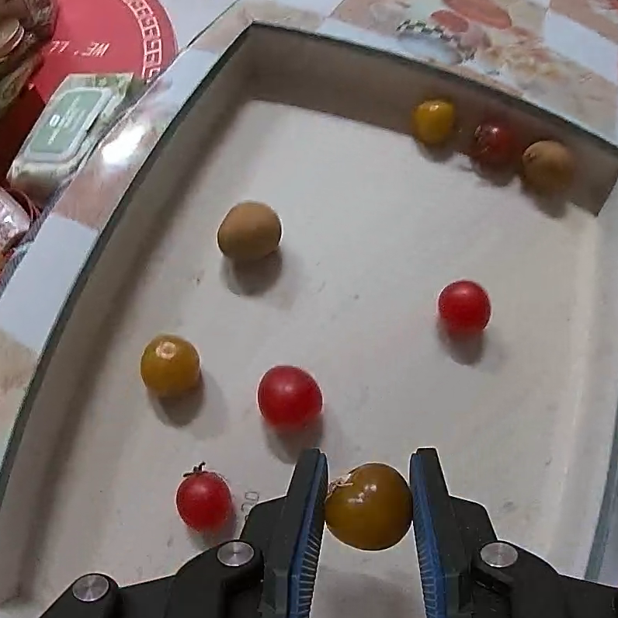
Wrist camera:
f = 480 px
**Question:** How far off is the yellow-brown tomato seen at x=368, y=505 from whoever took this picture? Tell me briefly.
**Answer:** Around 11.0 cm.

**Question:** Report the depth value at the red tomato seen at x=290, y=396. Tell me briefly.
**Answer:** Somewhere near 16.0 cm.

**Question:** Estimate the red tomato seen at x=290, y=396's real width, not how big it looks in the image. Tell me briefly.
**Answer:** Looks like 2.3 cm.

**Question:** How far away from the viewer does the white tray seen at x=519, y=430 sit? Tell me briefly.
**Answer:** About 18.9 cm from the camera.

